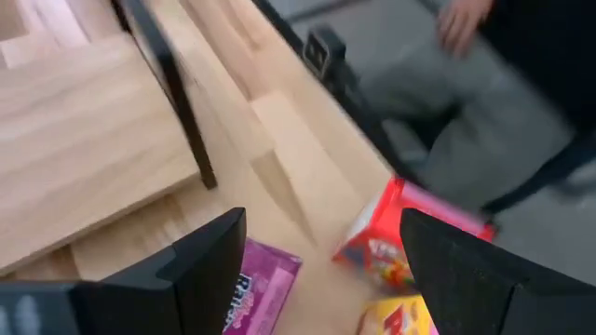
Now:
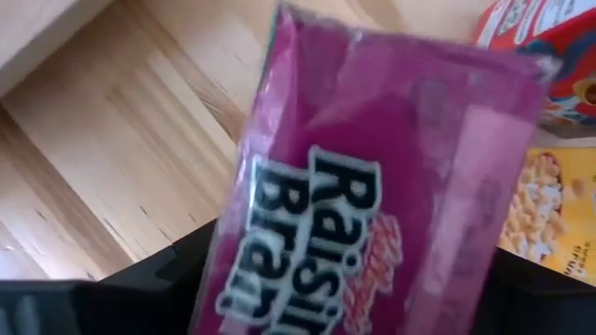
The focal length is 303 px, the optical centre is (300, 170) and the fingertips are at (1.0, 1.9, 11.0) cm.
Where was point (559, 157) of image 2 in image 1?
[377, 307]
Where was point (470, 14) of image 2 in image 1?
[346, 222]
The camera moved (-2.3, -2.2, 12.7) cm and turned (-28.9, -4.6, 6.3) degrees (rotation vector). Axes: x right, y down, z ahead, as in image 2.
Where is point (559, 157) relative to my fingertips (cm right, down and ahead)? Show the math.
In image 1: (377, 307)
Lens distortion: small
Corrected for the turn = (377, 307) rotated by (28.9, 4.6, -6.3) degrees = (402, 137)
Parallax in x = 402 - 559 = -157 px
Pixels from centre = 402 - 300 = 102 px
Depth = (focal length * move right - pixels from centre * move ahead) / parallax = (303 * (-2.3) - 102 * 12.7) / (-157) = (-696.9 - 1295.4) / (-157) = -1992.3 / (-157) = 12.7 cm
Right of the camera: about 11.0 cm
Down from the camera: about -0.5 cm
From the fingertips = (right, down, depth) - fingertips = (11.0, -0.5, 12.7) - (1.0, 1.9, 11.0) = (10.0, -2.4, 1.7) cm
Between the fingers? no
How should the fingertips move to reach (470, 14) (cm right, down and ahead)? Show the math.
In image 1: (346, 222)
Lens distortion: small
Corrected for the turn = (346, 222) rotated by (28.9, 4.6, -6.3) degrees = (371, 57)
Parallax in x = 371 - 470 = -99 px
Pixels from centre = 371 - 300 = 71 px
Depth = (focal length * move right - pixels from centre * move ahead) / parallax = (303 * (-2.3) - 71 * 12.7) / (-99) = (-696.9 - 901.7) / (-99) = -1598.6 / (-99) = 16.1 cm
Right of the camera: about 9.2 cm
Down from the camera: about -8.4 cm
From the fingertips = (right, down, depth) - fingertips = (9.2, -8.4, 16.1) - (1.0, 1.9, 11.0) = (8.2, -10.3, 5.1) cm
Between the fingers? no
